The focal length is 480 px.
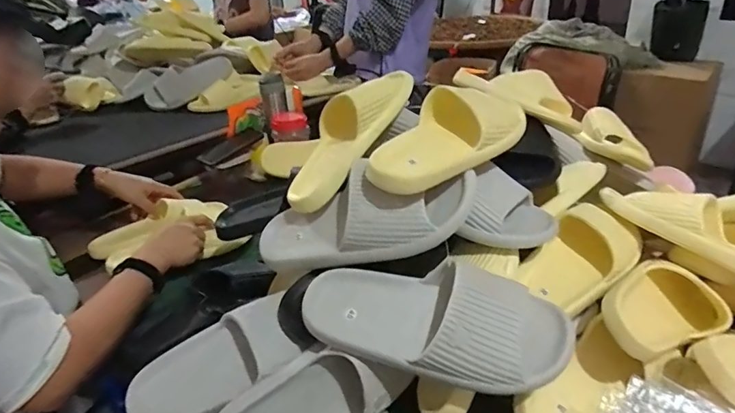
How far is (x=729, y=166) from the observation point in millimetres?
2010

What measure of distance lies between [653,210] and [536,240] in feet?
0.54

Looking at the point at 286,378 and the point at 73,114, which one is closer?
the point at 286,378

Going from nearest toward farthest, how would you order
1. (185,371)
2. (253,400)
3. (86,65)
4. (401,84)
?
1. (253,400)
2. (185,371)
3. (401,84)
4. (86,65)

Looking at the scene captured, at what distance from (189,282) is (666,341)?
654mm

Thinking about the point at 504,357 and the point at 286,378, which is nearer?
the point at 504,357

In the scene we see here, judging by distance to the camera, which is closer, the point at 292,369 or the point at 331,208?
the point at 292,369

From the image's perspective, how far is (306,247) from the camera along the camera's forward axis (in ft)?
1.99

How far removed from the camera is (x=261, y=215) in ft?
2.50

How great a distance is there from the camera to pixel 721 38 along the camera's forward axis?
1.91m

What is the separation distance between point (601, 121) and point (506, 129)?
30.0 centimetres

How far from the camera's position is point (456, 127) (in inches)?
22.70

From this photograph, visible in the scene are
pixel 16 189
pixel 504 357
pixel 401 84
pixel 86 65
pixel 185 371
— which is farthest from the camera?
pixel 86 65

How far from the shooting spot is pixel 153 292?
724 millimetres

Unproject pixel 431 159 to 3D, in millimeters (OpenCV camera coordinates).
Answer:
(73, -54, 539)

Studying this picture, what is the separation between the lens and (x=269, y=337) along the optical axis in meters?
0.56

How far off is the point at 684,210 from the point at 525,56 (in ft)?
4.49

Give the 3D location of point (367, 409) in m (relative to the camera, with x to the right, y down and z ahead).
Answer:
(0.001, 0.216, 0.530)

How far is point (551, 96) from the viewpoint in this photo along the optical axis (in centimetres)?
69.6

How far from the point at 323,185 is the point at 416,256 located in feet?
0.50

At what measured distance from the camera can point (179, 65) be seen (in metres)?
1.31

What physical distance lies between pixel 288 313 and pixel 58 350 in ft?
0.89

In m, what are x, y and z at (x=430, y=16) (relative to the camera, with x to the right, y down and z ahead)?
(0.178, -0.537, 1.315)
